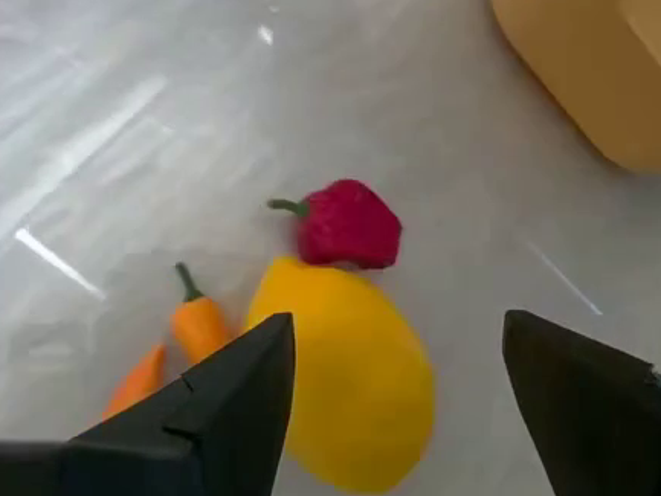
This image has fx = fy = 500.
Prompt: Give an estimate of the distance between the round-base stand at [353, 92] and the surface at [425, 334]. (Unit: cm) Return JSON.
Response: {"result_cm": null}

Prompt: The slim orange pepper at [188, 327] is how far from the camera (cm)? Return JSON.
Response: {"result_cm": 14.3}

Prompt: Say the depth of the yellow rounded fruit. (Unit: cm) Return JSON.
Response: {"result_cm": 12.0}

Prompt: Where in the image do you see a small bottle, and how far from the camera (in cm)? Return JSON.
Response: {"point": null, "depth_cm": null}

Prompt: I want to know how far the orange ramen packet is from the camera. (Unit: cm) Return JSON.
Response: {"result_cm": null}

